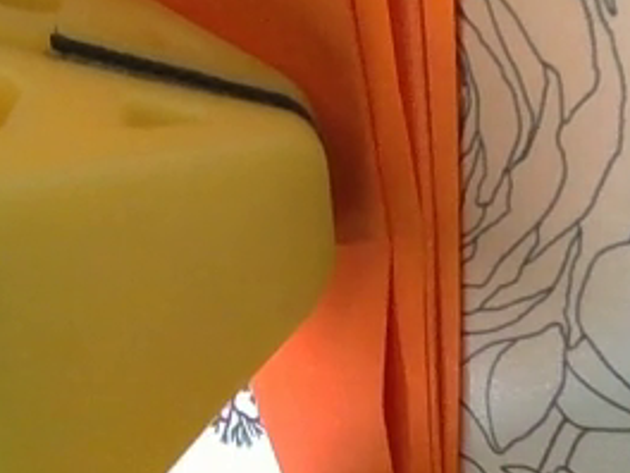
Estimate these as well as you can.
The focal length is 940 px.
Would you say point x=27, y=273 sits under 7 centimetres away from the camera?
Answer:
yep
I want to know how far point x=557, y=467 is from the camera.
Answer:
7.1 centimetres
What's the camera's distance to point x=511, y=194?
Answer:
6.9 centimetres
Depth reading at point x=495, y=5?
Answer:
6.7 centimetres
